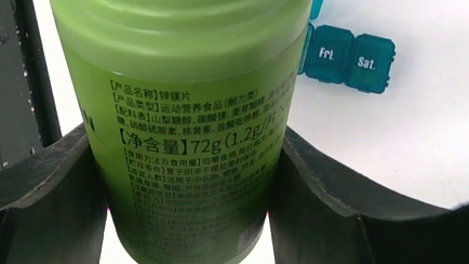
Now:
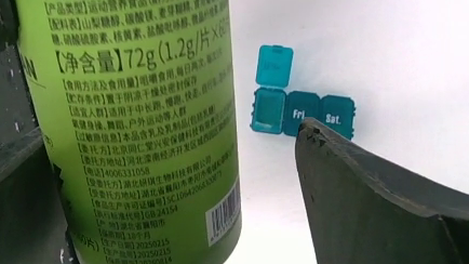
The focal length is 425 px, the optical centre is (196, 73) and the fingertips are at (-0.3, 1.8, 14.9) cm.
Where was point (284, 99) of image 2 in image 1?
[311, 33]
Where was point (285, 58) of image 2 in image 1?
out of view
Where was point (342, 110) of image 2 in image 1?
[378, 54]
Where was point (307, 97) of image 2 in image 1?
[339, 34]
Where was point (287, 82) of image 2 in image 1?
[318, 14]
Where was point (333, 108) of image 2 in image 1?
[368, 51]
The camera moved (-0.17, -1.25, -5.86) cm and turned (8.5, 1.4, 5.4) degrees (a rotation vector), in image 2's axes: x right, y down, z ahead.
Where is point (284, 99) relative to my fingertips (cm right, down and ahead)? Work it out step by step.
In image 1: (311, 33)
Lens distortion: small
Corrected for the turn = (311, 33) rotated by (-8.5, -1.4, -5.4) degrees = (298, 86)
Shift in x = 298 - 284 = 14 px
Pixels from centre = 298 - 196 = 102 px
Depth = (focal length × move right - pixels from centre × move ahead) / shift = (425 × (-0.17) - 102 × (-5.86)) / 14 = (-72.25 - (-597.72)) / 14 = 525.47 / 14 = 37.5 cm
Right of the camera = (x - centre x) × depth / focal length = (284 - 196) × 37.5 / 425 = 7.8 cm
Down from the camera = (y - centre y) × depth / focal length = (99 - 73) × 37.5 / 425 = 2.3 cm
From the fingertips = (right, down, depth) - fingertips = (7.8, 2.3, 37.5) - (-0.3, 1.8, 14.9) = (8.1, 0.5, 22.6) cm
Between the fingers? no
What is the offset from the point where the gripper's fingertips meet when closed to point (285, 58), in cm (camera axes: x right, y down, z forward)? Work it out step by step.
In image 1: out of view, so can't triangulate
Estimated depth ≈ 35.6 cm
Right of the camera = (x - centre x) × depth / focal length = (285 - 196) × 35.6 / 425 = 7.5 cm
Down from the camera = (y - centre y) × depth / focal length = (58 - 73) × 35.6 / 425 = -1.3 cm
From the fingertips = (right, down, depth) - fingertips = (7.5, -1.3, 35.6) - (-0.3, 1.8, 14.9) = (7.8, -3.1, 20.7) cm
Between the fingers? no
